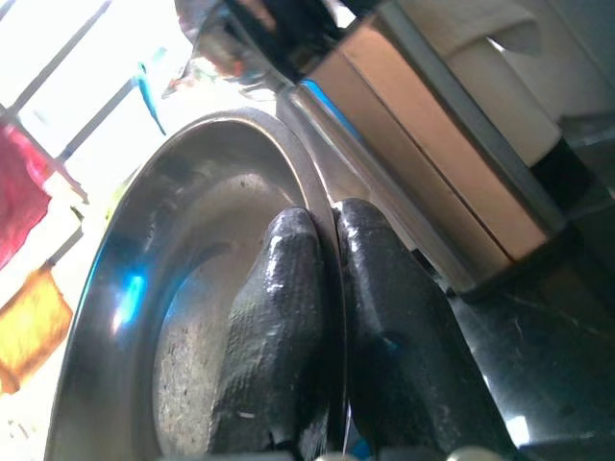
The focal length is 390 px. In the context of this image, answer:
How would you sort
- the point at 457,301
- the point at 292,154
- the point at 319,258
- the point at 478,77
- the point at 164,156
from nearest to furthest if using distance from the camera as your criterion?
the point at 319,258 < the point at 292,154 < the point at 164,156 < the point at 478,77 < the point at 457,301

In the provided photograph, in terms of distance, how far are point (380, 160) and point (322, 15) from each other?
0.413 feet

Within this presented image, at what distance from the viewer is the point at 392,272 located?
66mm

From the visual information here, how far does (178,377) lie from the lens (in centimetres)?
17.5

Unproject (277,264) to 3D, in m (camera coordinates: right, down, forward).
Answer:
(-0.005, 0.007, 0.068)

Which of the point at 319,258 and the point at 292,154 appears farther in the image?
the point at 292,154

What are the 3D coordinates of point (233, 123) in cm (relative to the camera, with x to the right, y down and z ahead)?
(-2.5, -3.5, 13.1)

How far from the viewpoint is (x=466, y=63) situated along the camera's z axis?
0.257m

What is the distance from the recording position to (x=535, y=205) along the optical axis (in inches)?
9.92

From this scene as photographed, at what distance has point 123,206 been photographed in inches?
7.47

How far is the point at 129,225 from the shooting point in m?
0.196

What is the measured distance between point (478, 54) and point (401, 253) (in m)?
0.255

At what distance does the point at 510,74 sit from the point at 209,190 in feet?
0.803

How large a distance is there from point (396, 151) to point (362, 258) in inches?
8.45

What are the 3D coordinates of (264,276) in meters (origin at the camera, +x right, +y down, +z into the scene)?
(-0.007, 0.009, 0.067)

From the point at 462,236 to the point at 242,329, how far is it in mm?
245

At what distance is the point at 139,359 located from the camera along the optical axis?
19.2cm

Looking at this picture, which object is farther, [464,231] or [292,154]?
[464,231]

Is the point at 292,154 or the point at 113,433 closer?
the point at 292,154

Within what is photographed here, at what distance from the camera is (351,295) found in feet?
0.219

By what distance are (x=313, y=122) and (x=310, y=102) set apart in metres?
0.017

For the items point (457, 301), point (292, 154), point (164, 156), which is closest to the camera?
point (292, 154)

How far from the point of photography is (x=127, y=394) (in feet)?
0.609
